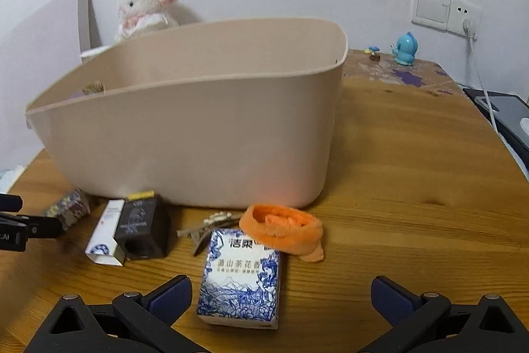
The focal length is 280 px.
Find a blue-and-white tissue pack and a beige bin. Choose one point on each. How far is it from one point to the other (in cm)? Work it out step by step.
Blue-and-white tissue pack: at (242, 270), depth: about 17.0 cm
Beige bin: at (215, 114), depth: about 14.8 cm
Difference across the image: about 9.2 cm
Depth difference = 17.0 - 14.8 = 2.2 cm
Straight-line distance = sqrt(difference across the image^2 + depth difference^2) = sqrt(9.2^2 + 2.2^2) = 9.5 cm
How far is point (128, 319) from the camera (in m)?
0.071
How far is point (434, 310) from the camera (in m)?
0.078
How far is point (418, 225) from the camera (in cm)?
21.8
